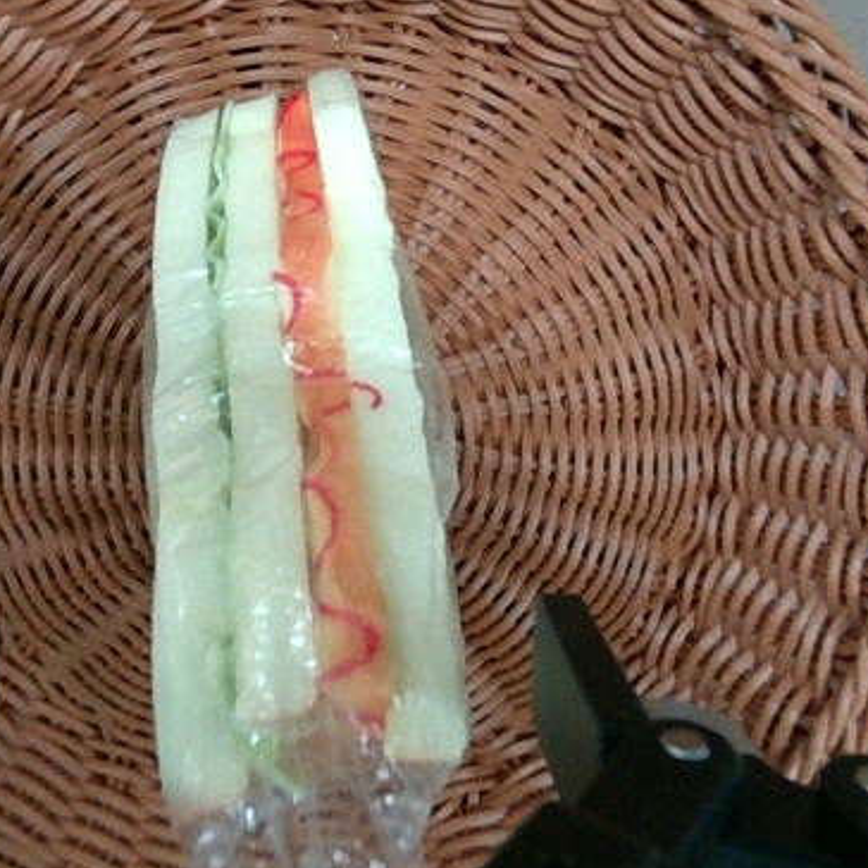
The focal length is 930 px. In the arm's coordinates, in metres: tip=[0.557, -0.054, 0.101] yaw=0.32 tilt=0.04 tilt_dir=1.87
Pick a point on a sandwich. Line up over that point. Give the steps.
Sandwich: pixel (296, 470)
Spot straight below the gripper: (269, 609)
Offset right in the image: about 0.006 m
Offset up in the image: about 0.028 m
Image right, in the arm's axes = (cos(yaw), sin(yaw)) = (cos(0.32), sin(0.32)) = (0.949, 0.315)
Image up, in the arm's axes = (-sin(yaw), cos(yaw)) = (-0.315, 0.949)
Move = offset right * image right + offset up * image up = 0.006 * (0.949, 0.315) + 0.028 * (-0.315, 0.949) = (-0.003, 0.028) m
Target = tip + move = (0.557, -0.054) + (-0.003, 0.028) = (0.554, -0.026) m
Distance to move = sqrt((-0.003)^2 + 0.028^2) = 0.028 m
Lined up before moving (within 0.02 m)? 0.028 >= 0.02, so no
